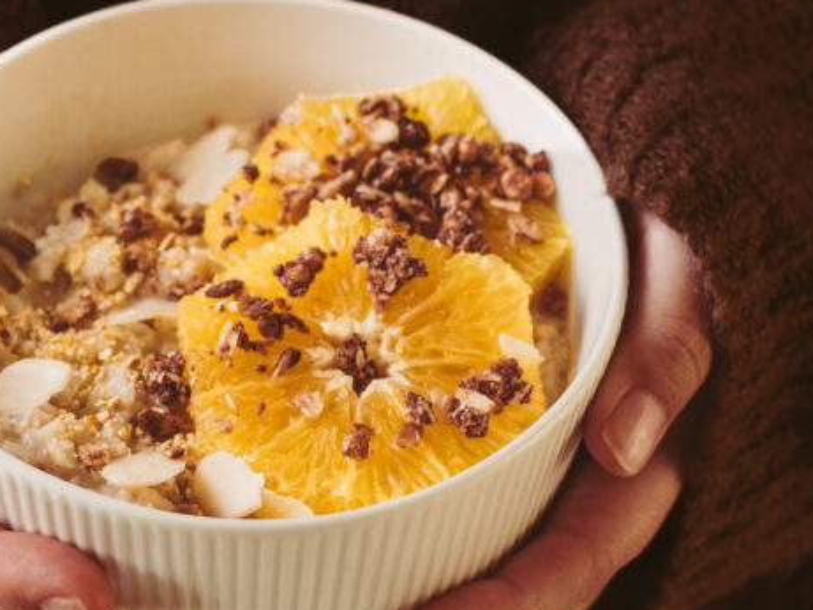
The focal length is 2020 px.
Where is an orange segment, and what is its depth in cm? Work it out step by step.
Position in the image: (351, 133)
Endpoints: (242, 170), (559, 215)
Size in pixels = √((559 − 242)² + (215 − 170)²) = 320 px
Real size ≈ 6.8 cm
Distance = focal length × real size / size in pixels = 2020 × 6.8 / 320 = 42.9 cm
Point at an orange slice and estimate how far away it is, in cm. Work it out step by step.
Position in the image: (358, 358)
Endpoints: (187, 358), (535, 358)
Size in pixels = 535 − 187 = 348 px
Real size ≈ 6.7 cm
Distance = focal length × real size / size in pixels = 2020 × 6.7 / 348 = 38.9 cm
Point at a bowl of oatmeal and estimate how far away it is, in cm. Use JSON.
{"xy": [258, 316], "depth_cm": 39.1}
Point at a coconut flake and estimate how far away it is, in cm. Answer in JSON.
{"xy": [20, 386], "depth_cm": 39.1}
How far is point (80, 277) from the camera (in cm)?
42.2
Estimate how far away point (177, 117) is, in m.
0.47
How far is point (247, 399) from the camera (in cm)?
38.5
